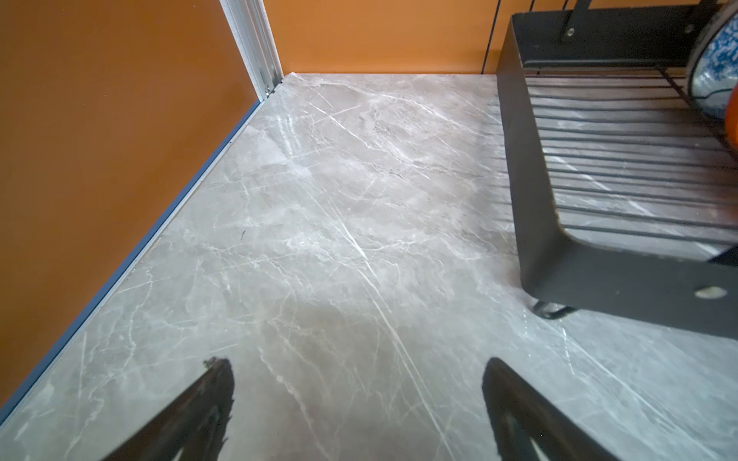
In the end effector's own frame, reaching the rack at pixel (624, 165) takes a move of 23 centimetres right, 3 centimetres up and 16 centimetres forward.
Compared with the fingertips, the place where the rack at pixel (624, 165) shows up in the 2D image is higher.
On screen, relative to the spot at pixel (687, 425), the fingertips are higher.
